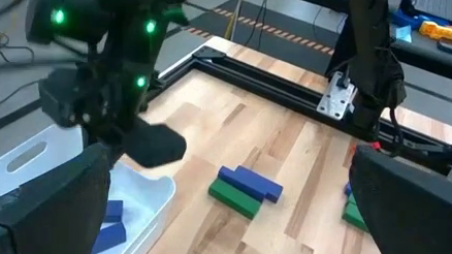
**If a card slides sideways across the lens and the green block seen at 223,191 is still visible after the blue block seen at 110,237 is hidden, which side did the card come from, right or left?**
left

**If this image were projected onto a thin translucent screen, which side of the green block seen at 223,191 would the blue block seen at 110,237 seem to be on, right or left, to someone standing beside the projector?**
left

